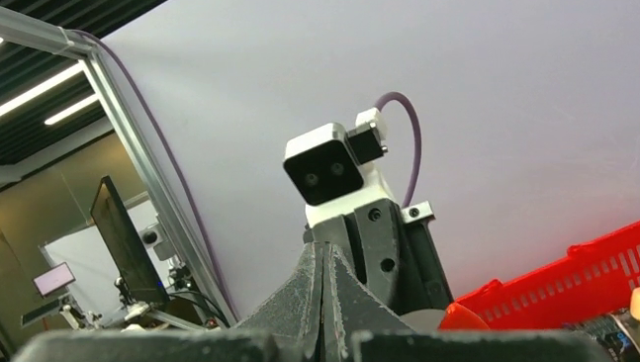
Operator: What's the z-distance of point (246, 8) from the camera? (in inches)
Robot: Approximately 29.4 in.
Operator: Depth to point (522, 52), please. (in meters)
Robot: I'd say 0.703 m.
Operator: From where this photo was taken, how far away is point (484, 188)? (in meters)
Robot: 0.729 m, roughly.
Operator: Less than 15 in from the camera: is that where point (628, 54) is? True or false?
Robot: false
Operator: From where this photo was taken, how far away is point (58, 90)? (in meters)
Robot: About 4.087 m.
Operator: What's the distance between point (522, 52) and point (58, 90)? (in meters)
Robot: The distance is about 4.433 m.
